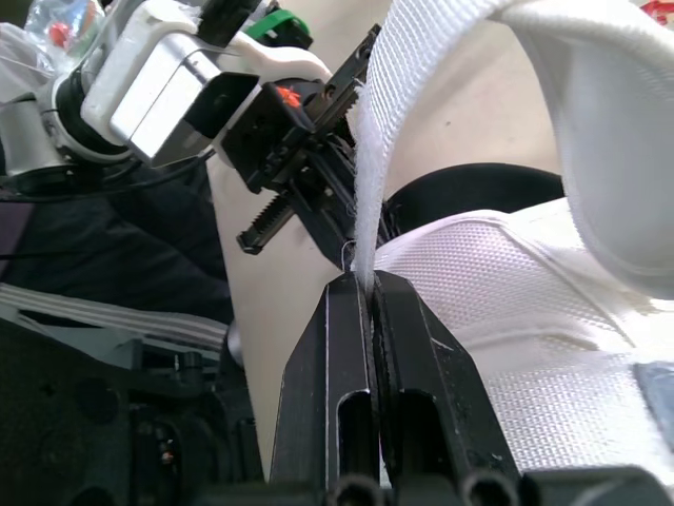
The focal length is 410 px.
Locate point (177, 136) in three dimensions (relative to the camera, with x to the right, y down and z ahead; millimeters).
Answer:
(-52, -38, 133)

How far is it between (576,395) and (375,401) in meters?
0.059

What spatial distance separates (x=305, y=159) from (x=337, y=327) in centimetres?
11.5

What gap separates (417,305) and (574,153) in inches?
1.97

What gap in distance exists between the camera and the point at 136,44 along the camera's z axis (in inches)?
4.63

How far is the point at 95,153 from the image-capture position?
0.919 ft

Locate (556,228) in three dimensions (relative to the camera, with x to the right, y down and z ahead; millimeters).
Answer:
(63, -8, 118)

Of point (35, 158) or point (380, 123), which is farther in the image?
point (35, 158)

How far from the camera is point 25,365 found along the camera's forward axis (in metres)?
0.223

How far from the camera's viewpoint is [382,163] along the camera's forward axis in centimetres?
7.5

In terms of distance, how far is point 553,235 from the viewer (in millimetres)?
116

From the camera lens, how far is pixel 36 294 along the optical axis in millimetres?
587

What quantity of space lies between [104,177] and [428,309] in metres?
0.306

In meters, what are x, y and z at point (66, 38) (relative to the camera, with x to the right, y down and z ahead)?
(-0.672, -0.538, 1.010)

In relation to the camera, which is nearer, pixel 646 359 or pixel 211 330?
pixel 646 359

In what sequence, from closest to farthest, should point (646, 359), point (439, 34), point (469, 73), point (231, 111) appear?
point (439, 34)
point (646, 359)
point (231, 111)
point (469, 73)

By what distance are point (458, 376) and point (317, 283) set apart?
0.174 metres

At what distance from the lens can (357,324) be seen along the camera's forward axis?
0.073 m

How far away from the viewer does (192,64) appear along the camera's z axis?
120 millimetres

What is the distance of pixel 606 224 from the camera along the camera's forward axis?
9.0 cm

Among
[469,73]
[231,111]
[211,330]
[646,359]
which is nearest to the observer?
[646,359]

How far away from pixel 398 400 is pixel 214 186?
0.991 ft

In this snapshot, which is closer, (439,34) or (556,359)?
(439,34)
